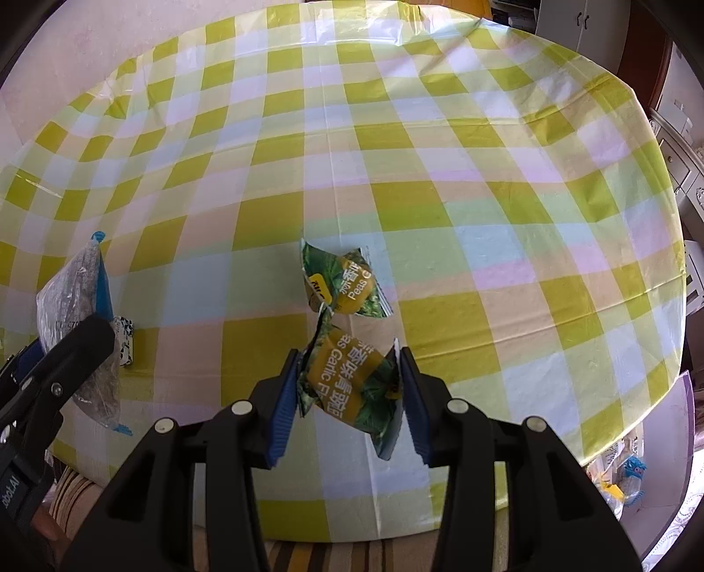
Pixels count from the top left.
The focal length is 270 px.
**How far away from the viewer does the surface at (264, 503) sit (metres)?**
Somewhere near 0.110 m.

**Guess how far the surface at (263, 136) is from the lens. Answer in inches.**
About 10.7 in from the camera.

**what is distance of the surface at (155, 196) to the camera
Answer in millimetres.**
Looks like 237 mm.

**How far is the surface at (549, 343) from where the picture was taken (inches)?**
Its depth is about 5.8 in.

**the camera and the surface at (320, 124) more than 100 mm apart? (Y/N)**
Y.

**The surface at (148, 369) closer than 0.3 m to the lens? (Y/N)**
Y.

